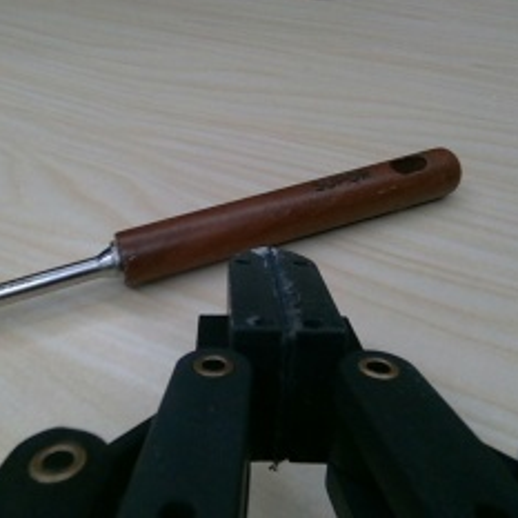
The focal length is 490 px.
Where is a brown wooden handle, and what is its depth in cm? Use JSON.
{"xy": [190, 241], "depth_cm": 15.3}
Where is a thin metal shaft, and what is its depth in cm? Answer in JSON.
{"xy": [101, 267], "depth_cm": 15.1}
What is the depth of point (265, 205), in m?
0.158
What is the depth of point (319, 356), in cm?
7.3
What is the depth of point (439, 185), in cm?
16.8
